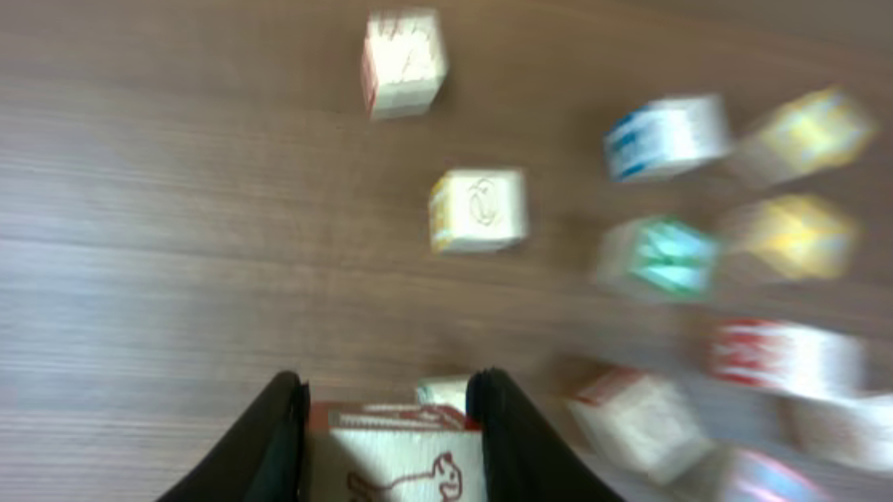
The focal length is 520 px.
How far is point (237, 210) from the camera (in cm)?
25.0
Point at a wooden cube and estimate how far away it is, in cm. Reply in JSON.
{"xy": [404, 67], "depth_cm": 24.6}
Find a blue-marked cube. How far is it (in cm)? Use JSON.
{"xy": [671, 136], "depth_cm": 25.8}
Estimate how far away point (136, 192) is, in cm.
24.5
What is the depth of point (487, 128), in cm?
27.9
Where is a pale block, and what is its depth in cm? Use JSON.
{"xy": [788, 358], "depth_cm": 23.8}
